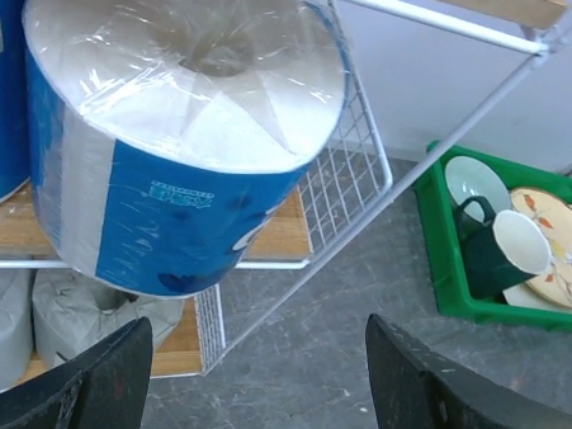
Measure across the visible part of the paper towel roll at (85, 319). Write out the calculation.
True size ~ 10.1 cm
Endpoints: (33, 319), (180, 319)
Apparent size = 180 - 33 = 147 px
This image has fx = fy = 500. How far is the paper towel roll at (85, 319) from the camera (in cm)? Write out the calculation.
Depth = focal length * true size / apparent size = 500 * 10.1 / 147 = 34.4 cm
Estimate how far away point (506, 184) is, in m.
0.746
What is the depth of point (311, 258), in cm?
27.8
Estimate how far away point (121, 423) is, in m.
0.117
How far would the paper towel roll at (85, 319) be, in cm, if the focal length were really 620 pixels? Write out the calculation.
Depth = focal length * true size / apparent size = 620 * 10.1 / 147 = 42.6 cm
